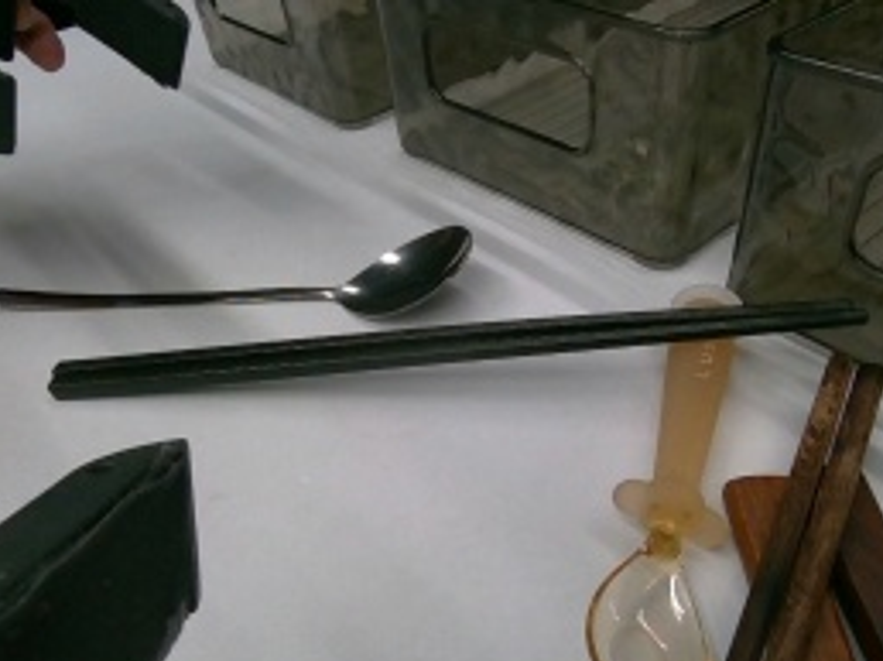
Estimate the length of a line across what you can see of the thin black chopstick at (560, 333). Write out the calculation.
Real size ≈ 23.7 cm
Edges: (52, 383), (856, 305)
Apparent size = sqrt((856 - 52)^2 + (383 - 305)^2) = 808 px
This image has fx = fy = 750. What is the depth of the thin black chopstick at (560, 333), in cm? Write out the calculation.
Depth = focal length * real size / apparent size = 750 * 23.7 / 808 = 22.0 cm
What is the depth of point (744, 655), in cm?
14.2
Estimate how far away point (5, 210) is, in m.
0.33
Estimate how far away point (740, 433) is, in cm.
19.8
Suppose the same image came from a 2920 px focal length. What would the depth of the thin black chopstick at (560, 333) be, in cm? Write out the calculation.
Depth = focal length * real size / apparent size = 2920 * 23.7 / 808 = 85.6 cm
